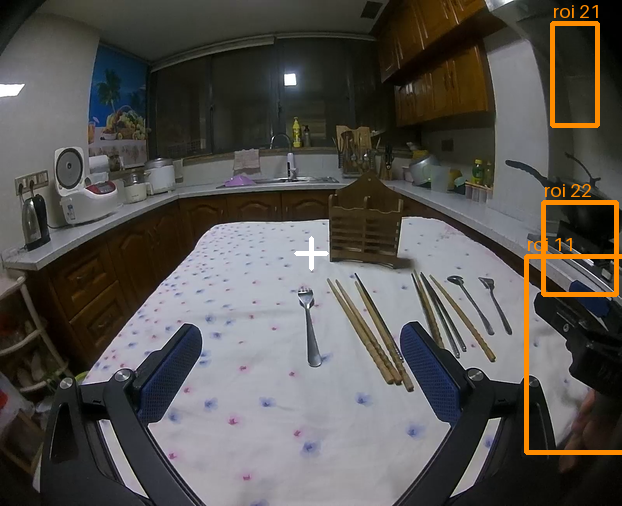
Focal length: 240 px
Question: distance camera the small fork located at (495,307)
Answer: 302 millimeters.

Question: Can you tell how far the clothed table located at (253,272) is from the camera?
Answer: 456 millimeters.

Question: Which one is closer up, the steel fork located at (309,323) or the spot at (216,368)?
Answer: The spot at (216,368).

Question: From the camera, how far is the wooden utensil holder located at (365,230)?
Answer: 458 millimeters.

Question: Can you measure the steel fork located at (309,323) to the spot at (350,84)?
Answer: 2203 millimeters.

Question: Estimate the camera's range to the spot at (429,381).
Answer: 73 millimeters.

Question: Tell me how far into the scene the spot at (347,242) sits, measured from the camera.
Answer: 479 millimeters.

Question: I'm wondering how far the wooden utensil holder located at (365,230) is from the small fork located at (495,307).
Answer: 294 millimeters.

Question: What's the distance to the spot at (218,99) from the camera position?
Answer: 1817 millimeters.

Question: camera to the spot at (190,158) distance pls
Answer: 1872 millimeters.

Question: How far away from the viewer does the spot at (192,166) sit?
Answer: 1894 millimeters.

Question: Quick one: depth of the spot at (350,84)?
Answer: 1726 millimeters.

